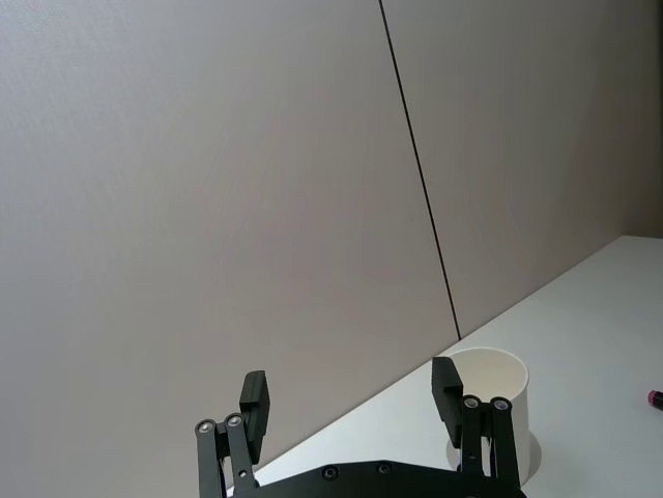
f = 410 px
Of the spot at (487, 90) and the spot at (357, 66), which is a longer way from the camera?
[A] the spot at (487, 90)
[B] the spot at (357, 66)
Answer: [A]
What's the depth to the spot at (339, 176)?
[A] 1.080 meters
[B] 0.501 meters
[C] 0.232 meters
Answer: [B]
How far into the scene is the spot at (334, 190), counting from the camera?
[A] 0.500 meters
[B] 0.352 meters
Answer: [A]
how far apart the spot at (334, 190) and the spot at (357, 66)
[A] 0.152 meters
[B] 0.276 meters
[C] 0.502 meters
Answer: [A]
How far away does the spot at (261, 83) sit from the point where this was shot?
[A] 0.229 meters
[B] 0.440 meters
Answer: [B]
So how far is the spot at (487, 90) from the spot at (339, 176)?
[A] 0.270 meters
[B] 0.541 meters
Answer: [A]
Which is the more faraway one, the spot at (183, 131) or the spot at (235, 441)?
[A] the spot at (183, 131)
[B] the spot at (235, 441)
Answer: [A]
